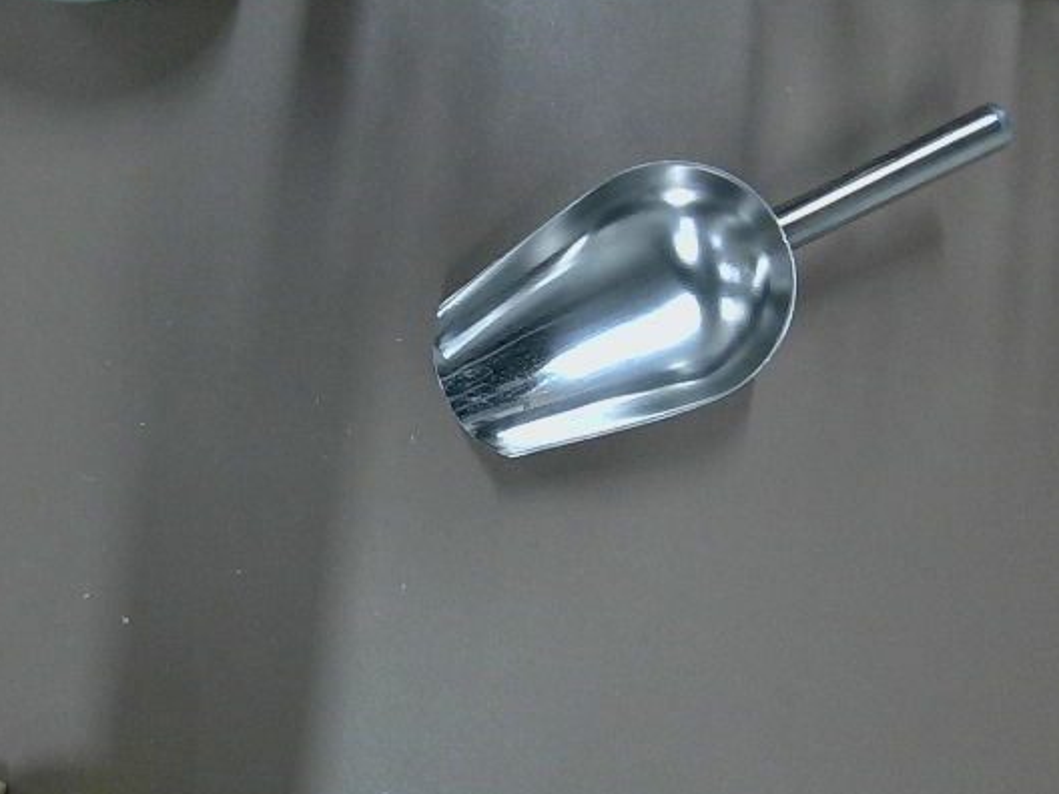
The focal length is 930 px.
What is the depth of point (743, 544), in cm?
39.9
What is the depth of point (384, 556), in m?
0.396
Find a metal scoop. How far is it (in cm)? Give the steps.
Position in the image: (620, 313)
Endpoints: (446, 398), (1007, 117)
Apparent span = sqrt((1007 - 446)**2 + (398 - 117)**2) = 627 px
Real span ~ 24.2 cm
Depth = focal length * real span / apparent span = 930 * 24.2 / 627 = 35.9 cm
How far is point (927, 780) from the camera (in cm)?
39.6
